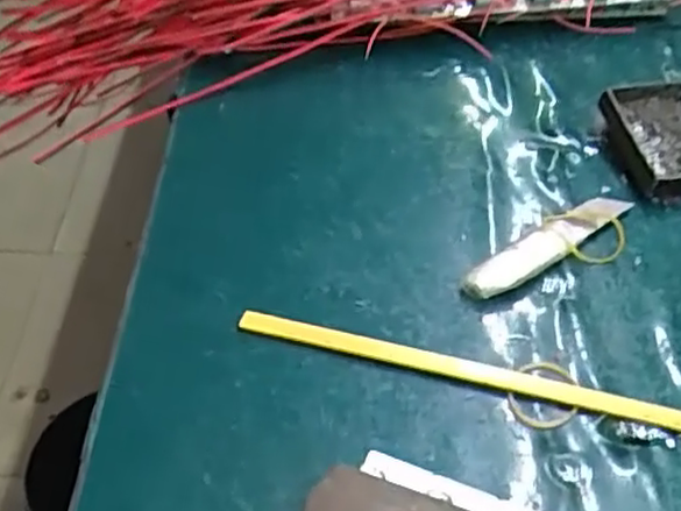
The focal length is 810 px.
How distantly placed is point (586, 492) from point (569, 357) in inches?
2.44

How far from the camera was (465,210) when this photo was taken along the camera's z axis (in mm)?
407

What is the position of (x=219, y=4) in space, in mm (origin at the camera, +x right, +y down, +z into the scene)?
(-76, -159, 513)

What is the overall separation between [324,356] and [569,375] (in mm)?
104

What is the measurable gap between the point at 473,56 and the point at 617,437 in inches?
10.31

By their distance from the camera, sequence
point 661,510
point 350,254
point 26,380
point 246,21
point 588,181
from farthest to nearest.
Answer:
point 26,380 > point 246,21 > point 588,181 > point 350,254 > point 661,510

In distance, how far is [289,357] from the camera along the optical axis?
0.342 meters

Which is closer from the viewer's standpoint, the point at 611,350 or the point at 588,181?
the point at 611,350

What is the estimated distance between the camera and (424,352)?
1.129 feet

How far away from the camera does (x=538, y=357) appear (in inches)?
13.70

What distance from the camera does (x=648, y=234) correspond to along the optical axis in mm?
401

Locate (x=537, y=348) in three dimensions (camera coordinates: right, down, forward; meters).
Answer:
(0.086, 0.040, 0.352)

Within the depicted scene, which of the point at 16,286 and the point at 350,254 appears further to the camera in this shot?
the point at 16,286

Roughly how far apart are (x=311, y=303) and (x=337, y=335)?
0.023 m

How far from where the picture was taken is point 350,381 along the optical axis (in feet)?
1.102

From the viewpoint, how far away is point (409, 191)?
41.4 cm

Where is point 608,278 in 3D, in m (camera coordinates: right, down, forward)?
(0.126, 0.011, 0.378)

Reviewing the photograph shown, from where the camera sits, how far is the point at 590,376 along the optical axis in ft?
1.116

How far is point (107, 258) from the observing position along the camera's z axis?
117.8 cm

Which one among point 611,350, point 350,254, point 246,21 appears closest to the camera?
point 611,350

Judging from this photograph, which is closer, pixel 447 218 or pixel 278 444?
pixel 278 444

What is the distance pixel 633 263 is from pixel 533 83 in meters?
0.140

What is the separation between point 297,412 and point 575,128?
0.244 m
